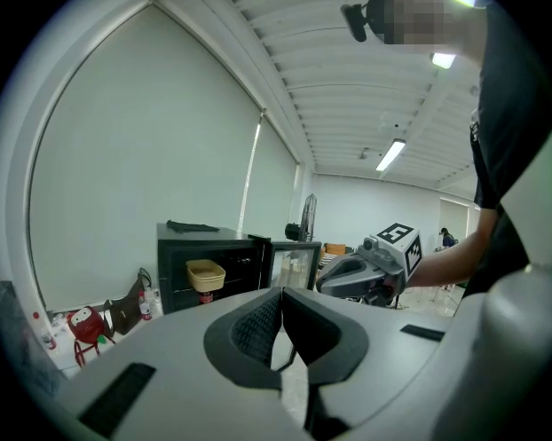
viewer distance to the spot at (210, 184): 113.3 cm
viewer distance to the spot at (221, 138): 112.9 cm
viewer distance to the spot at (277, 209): 248.3 cm
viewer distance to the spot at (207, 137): 99.1 cm
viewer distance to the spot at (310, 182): 372.5 cm
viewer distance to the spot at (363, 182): 346.2 cm
